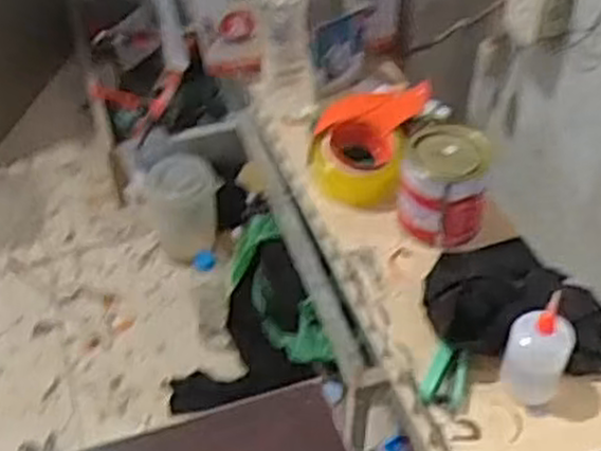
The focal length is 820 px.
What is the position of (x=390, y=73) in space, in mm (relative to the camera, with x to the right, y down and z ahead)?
(137, -231, 1239)

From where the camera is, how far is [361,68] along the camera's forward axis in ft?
3.885

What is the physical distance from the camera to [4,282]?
1711 mm

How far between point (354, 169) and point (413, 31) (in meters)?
0.345

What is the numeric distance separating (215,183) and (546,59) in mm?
745

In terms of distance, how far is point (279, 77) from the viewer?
3.604 feet

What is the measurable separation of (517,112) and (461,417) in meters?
0.557

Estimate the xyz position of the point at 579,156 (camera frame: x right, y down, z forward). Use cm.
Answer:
(37.2, -9.2, 108.4)

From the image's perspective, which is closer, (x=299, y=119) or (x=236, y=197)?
(x=299, y=119)

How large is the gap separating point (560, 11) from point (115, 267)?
1.055m

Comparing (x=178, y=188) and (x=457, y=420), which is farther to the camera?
(x=178, y=188)

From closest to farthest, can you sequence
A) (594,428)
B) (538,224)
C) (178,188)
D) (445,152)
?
1. (594,428)
2. (445,152)
3. (538,224)
4. (178,188)

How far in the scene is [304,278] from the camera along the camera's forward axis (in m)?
1.010

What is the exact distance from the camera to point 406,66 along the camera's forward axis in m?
1.264

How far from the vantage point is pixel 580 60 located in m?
1.018

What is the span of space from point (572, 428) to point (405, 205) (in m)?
0.307

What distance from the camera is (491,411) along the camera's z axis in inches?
31.36

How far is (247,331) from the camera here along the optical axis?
1.508 m

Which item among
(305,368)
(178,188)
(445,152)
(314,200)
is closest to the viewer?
(445,152)

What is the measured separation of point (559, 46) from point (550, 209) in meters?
0.230

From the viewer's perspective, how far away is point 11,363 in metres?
1.495

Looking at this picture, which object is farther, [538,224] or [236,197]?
[236,197]

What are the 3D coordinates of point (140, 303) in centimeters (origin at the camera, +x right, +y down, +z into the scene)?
(-31.6, 15.3, 162.1)
